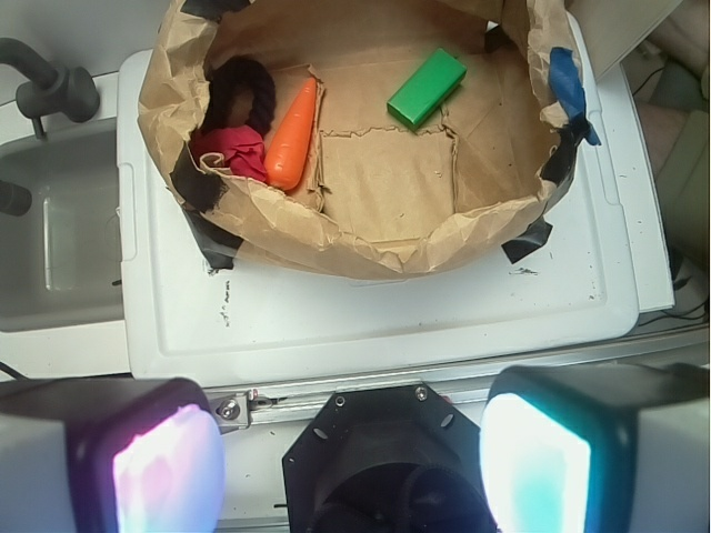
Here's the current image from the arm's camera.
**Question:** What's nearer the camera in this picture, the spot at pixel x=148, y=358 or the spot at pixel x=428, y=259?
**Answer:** spot at pixel x=428, y=259

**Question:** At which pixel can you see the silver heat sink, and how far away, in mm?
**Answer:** Not in the image.

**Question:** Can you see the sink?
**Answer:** Yes.

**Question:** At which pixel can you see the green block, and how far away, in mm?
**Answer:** x=428, y=88, 277 mm

